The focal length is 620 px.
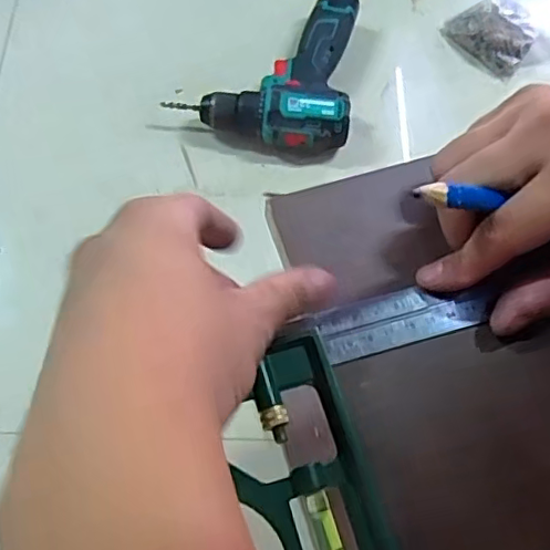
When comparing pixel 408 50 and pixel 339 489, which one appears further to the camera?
pixel 408 50

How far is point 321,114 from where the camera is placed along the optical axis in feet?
2.044

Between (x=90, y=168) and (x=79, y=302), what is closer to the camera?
(x=79, y=302)

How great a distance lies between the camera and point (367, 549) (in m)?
0.241

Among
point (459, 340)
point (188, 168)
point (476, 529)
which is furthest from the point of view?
point (188, 168)

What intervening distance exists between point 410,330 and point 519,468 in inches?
2.81

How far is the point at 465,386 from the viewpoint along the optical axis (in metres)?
0.273

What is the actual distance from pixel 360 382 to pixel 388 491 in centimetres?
4.5

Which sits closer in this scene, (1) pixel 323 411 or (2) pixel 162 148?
(1) pixel 323 411

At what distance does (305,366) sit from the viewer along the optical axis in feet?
0.878

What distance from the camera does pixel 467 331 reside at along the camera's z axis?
10.98 inches

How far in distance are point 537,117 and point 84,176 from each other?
0.494 meters

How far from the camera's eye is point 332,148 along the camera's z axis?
657mm

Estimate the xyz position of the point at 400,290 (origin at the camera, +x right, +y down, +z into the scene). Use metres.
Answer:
(0.057, 0.007, 0.285)

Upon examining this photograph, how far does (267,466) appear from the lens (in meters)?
0.252

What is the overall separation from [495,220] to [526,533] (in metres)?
0.125

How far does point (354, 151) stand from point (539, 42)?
284 millimetres

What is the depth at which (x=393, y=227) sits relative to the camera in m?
0.300

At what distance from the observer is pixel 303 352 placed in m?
0.269

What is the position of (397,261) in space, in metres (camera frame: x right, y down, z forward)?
(0.057, -0.006, 0.291)

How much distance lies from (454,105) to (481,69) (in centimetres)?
5.9

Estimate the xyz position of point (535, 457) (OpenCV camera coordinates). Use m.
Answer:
(0.109, 0.077, 0.265)

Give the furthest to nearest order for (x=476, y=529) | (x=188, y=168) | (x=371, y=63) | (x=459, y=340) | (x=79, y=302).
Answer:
(x=371, y=63), (x=188, y=168), (x=459, y=340), (x=476, y=529), (x=79, y=302)
